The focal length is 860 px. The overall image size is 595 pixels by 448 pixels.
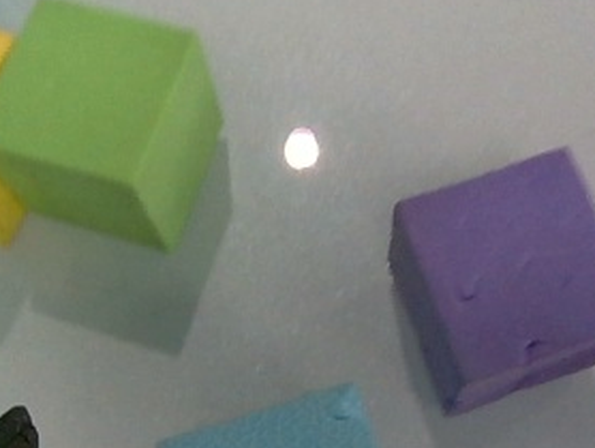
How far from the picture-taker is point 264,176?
0.341 m

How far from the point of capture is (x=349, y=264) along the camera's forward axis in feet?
1.057

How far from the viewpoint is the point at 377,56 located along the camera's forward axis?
36.0cm

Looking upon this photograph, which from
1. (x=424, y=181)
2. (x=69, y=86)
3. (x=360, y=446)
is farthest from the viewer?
(x=424, y=181)

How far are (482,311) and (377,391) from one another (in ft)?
0.233

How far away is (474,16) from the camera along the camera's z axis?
36.6cm

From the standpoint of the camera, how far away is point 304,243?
0.328 meters

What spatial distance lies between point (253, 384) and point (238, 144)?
9.9 centimetres

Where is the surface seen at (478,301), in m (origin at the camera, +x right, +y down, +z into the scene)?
(0.053, 0.023, 0.247)

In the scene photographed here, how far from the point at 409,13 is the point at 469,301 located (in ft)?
0.543

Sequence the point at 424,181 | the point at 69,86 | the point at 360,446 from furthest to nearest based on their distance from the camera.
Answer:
the point at 424,181 → the point at 69,86 → the point at 360,446

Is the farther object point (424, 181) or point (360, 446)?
point (424, 181)

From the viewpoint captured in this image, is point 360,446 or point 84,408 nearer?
point 360,446

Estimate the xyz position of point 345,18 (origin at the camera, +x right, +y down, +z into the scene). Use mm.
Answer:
(21, -88, 370)

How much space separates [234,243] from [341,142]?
2.35 inches

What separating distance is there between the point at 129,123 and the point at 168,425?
0.352ft

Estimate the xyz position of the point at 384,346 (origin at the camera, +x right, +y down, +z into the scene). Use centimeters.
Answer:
(3.2, 4.5, 30.9)

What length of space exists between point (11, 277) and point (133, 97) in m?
0.095

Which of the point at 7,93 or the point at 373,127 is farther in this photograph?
the point at 373,127

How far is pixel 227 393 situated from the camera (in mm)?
306

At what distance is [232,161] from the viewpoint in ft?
1.130

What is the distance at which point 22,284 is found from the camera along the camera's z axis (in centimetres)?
33.0

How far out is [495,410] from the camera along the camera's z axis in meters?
0.296
